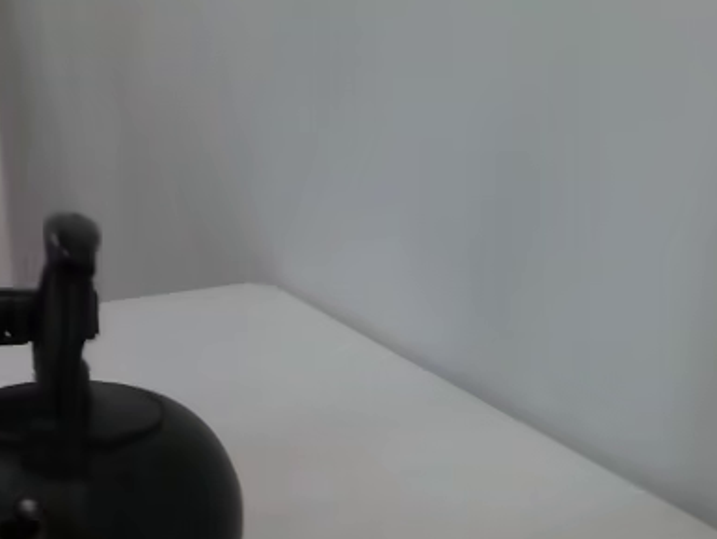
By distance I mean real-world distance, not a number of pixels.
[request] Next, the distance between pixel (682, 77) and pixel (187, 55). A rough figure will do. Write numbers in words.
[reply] Nineteen inches
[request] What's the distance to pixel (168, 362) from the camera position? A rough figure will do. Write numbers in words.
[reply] Twenty-seven inches
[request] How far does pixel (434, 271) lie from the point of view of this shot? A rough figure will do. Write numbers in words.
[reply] Twenty-seven inches
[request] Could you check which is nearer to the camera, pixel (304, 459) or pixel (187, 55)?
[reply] Pixel (304, 459)
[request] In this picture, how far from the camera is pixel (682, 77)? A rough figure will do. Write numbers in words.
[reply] Twenty inches
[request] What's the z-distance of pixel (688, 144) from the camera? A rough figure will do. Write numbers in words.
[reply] Twenty inches
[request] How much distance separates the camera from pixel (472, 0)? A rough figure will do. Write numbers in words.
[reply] Twenty-four inches
